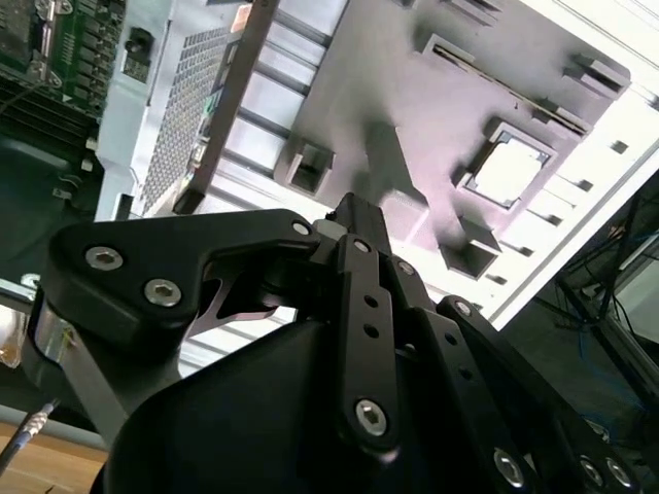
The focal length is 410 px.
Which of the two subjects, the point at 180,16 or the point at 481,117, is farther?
the point at 481,117

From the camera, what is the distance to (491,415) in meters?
0.078

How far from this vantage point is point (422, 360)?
9.4 centimetres

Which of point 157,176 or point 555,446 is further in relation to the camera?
point 157,176

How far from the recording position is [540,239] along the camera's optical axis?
1.290ft

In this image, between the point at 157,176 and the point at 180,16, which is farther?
the point at 157,176

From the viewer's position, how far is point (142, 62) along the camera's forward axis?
0.533 ft

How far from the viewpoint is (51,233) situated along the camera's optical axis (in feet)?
0.898

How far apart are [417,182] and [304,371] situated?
304 millimetres

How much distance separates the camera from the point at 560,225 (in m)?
0.385

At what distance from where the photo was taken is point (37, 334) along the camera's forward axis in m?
0.082

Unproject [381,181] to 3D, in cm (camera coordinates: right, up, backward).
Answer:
(3.2, 3.8, -24.8)

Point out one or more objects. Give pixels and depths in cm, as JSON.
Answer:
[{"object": "cpu", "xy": [509, 167], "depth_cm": 33.2}]

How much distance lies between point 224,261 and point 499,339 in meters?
0.079

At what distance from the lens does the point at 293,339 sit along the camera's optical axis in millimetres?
85

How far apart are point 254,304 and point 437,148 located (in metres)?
0.273

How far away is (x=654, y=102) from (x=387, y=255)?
330 millimetres

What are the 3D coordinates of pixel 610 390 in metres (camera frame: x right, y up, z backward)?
(1.169, -0.609, -1.672)
